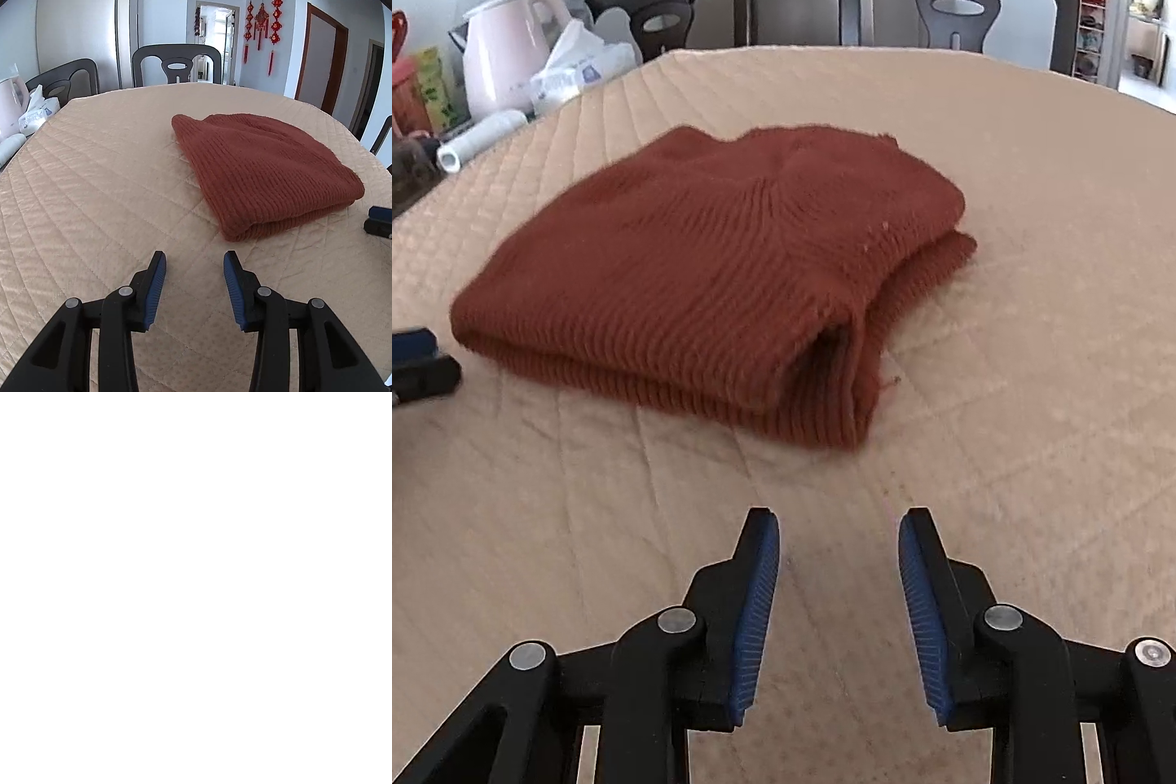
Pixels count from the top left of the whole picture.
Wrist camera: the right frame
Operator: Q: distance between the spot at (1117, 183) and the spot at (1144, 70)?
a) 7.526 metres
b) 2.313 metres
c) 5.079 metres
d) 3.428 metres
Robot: c) 5.079 metres
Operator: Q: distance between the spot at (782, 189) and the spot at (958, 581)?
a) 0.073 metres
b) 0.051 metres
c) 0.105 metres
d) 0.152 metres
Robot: d) 0.152 metres
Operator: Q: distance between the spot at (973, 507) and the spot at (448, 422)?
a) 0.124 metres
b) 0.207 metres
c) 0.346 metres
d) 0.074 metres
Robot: b) 0.207 metres
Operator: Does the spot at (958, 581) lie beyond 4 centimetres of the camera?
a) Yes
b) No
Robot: a) Yes
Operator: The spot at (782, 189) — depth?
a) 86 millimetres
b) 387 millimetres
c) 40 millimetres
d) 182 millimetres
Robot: d) 182 millimetres
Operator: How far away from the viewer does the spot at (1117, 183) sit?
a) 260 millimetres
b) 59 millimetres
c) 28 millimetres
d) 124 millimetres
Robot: a) 260 millimetres
